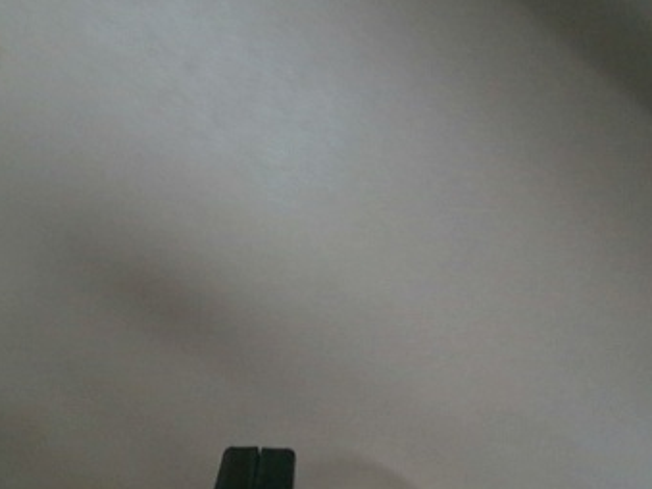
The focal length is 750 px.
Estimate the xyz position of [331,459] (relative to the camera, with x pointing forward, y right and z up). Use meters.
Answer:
(0.452, 0.003, -0.128)

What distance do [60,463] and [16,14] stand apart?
251 mm

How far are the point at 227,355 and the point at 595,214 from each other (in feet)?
0.769

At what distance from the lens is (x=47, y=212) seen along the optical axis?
405 mm

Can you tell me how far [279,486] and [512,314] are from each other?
33.2 centimetres

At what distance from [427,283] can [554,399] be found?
0.111m

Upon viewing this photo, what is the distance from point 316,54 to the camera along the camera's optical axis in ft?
1.356

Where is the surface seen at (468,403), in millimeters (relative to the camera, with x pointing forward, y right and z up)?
(460, 86, -96)

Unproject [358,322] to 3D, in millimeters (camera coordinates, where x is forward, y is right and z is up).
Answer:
(441, 19, -45)

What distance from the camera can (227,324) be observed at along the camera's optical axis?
43.0 cm

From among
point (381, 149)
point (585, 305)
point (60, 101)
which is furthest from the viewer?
point (585, 305)

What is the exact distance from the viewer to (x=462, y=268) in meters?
0.446

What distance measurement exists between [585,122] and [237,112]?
0.674ft

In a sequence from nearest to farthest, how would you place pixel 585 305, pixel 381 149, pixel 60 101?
pixel 60 101 → pixel 381 149 → pixel 585 305

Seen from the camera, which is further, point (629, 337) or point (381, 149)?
point (629, 337)

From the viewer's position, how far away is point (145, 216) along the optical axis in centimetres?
41.3

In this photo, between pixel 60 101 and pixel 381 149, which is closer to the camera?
pixel 60 101

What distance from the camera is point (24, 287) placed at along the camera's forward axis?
40.9 centimetres

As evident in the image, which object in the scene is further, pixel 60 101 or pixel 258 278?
pixel 258 278

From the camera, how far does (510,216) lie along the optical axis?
1.461ft

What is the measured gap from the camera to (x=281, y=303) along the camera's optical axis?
433 millimetres

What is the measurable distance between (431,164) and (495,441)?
0.176 meters

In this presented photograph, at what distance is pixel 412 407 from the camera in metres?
0.455
